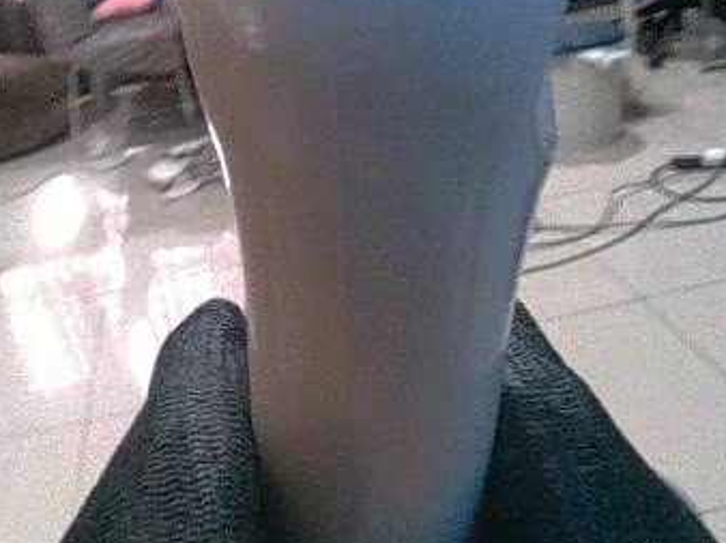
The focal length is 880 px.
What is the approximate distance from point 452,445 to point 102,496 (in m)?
0.03

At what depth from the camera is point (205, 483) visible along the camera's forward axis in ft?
0.21

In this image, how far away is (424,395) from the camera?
0.206 ft

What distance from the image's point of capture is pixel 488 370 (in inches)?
2.55

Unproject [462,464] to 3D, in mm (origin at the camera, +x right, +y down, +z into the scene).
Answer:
(7, 15, 66)

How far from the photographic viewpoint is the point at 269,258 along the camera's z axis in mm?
61

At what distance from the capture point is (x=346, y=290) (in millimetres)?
60

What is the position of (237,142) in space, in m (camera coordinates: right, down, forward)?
(-0.009, -0.009, 0.060)

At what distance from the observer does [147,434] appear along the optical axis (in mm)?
70

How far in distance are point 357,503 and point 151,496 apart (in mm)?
16

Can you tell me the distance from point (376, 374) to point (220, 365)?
0.055 ft

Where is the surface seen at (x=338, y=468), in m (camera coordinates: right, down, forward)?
(-0.002, 0.015, 0.066)

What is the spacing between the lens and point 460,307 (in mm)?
61

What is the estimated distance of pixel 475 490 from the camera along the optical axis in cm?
6.9

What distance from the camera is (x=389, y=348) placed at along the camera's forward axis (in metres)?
0.06
